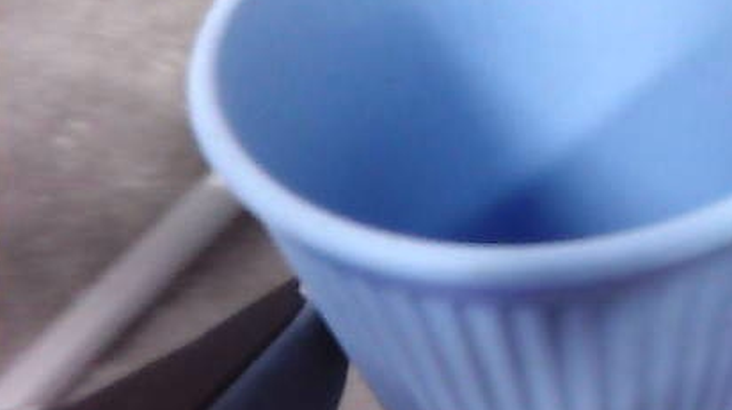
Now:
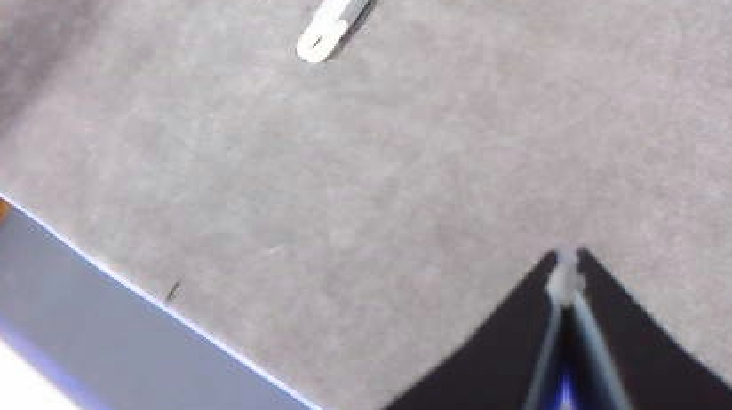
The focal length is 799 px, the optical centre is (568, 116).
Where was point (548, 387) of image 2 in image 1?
on the gripper
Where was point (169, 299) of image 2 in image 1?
out of view
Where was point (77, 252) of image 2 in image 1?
out of view
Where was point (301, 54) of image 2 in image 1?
out of view
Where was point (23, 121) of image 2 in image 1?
out of view
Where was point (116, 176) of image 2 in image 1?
out of view
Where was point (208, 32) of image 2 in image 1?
out of view
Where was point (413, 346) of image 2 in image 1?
out of view
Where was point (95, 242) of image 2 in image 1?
out of view
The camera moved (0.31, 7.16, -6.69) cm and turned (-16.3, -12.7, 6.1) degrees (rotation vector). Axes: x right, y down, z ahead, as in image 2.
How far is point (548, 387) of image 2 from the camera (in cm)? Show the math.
Same point in image 1: it moves with the camera, so can't triangulate
Depth ≈ 10.5 cm
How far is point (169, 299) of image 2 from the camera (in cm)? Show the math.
Same point in image 1: out of view, so can't triangulate
Depth ≈ 34.9 cm
